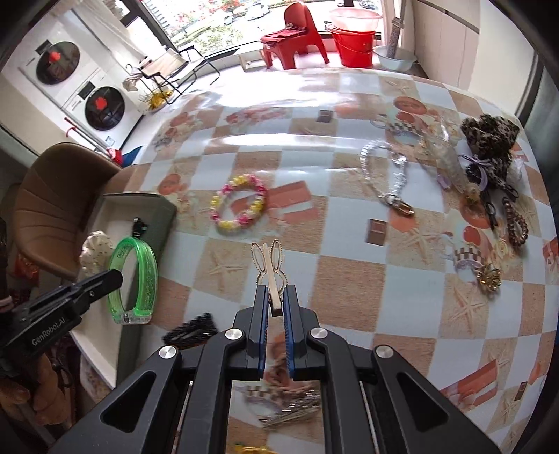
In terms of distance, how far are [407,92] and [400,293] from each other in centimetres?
30.1

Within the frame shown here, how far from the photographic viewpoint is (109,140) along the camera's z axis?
1536 mm

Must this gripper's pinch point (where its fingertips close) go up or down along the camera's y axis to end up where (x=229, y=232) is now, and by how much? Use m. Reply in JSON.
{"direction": "up", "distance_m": 0.043}

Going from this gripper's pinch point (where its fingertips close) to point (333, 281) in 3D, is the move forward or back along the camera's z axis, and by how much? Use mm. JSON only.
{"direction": "forward", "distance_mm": 62}

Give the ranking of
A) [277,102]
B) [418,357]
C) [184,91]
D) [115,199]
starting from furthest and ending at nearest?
[184,91] > [115,199] > [277,102] > [418,357]

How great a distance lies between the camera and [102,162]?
60.7 centimetres

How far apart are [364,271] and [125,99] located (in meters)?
2.585

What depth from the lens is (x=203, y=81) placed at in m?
1.632

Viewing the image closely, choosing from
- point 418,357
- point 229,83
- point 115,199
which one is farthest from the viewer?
point 229,83

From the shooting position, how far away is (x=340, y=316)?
178 millimetres

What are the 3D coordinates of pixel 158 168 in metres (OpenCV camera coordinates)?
(-0.211, -0.127, 0.339)

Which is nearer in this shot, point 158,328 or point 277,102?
point 158,328

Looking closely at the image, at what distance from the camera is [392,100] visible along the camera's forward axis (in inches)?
9.16

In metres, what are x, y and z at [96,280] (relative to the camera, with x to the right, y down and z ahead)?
(-0.156, 0.037, 0.138)

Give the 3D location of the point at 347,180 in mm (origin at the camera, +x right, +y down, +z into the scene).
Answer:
(81, -64, 221)

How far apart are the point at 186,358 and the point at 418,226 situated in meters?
0.219

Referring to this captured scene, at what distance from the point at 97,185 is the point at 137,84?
1.693 metres

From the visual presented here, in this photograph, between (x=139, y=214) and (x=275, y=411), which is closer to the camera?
(x=275, y=411)

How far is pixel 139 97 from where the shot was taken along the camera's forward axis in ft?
5.314

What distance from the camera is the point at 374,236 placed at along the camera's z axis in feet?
0.631

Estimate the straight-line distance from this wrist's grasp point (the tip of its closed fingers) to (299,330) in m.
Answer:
0.051

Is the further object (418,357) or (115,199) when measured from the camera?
(115,199)

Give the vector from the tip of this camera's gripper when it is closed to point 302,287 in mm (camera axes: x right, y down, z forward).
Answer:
(26, 10, 69)

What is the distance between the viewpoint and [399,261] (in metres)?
0.177

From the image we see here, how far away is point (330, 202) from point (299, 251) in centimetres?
6.2

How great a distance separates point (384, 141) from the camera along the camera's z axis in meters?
0.222

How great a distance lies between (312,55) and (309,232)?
6.267 feet
